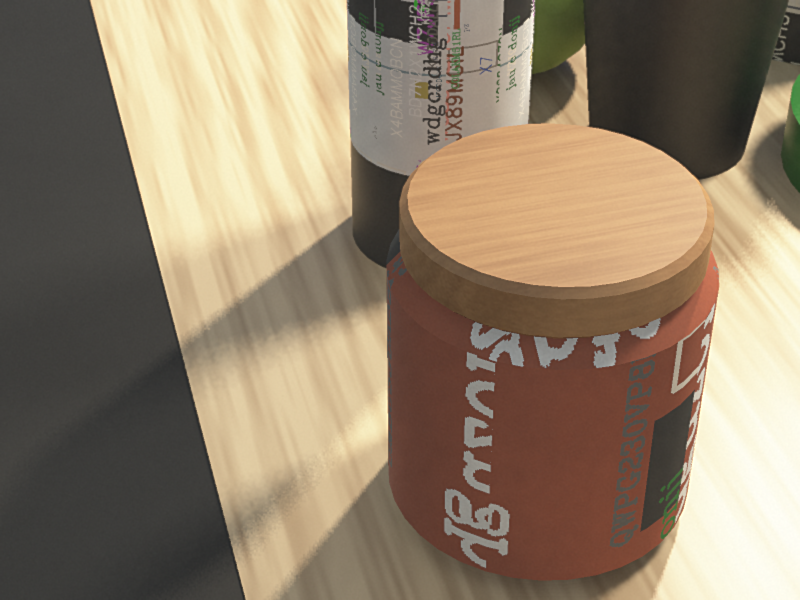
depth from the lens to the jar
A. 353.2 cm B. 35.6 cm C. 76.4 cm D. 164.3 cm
B
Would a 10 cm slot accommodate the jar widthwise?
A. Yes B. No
A
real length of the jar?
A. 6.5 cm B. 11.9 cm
B
